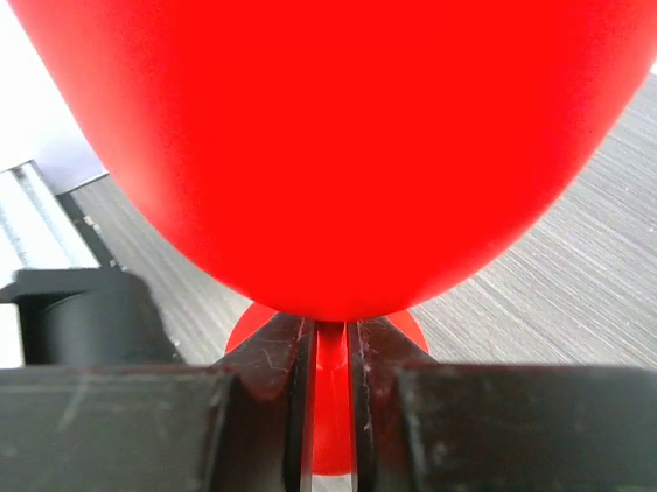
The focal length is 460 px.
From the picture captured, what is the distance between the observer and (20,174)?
1.489 ft

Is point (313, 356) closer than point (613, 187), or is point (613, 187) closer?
point (313, 356)

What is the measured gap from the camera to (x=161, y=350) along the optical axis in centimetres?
21.4

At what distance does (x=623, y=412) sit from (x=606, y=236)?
1.531 feet

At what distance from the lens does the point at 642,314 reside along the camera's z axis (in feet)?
1.24

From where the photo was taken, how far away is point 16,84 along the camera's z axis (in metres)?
0.41

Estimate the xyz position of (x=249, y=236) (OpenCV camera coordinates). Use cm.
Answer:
(-1.2, -0.2, 7.1)

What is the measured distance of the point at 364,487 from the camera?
71 millimetres

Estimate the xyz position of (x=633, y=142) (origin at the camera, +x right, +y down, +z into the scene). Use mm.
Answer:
(354, -120, 518)

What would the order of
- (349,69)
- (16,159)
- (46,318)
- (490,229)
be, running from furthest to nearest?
(16,159) > (46,318) > (490,229) > (349,69)

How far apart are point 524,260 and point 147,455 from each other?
421 mm

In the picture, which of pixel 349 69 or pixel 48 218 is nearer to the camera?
pixel 349 69

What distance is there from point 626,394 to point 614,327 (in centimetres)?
40.2

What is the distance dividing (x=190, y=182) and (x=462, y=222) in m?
0.04

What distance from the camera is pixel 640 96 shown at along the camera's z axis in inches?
22.80

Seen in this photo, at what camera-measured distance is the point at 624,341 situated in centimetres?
36.2

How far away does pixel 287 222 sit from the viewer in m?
0.07

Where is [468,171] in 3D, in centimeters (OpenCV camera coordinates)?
(1.9, -1.0, 6.1)

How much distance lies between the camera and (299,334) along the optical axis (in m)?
0.10

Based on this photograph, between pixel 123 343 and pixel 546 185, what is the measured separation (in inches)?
7.35

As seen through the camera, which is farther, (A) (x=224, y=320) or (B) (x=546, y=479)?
(A) (x=224, y=320)

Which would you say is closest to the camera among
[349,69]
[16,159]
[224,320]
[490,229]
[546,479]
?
[546,479]
